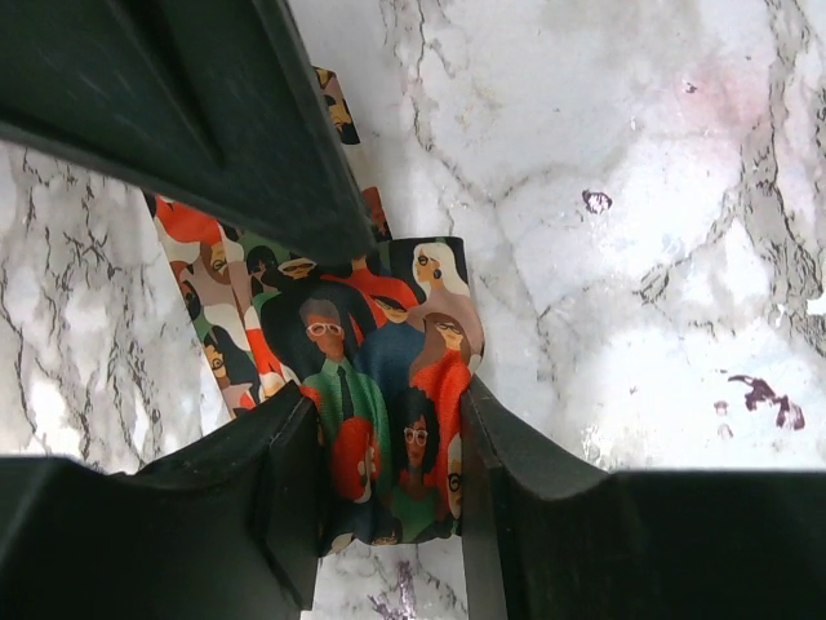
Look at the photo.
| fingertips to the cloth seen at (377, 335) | 2.6cm |
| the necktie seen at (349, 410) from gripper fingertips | 3.2cm |
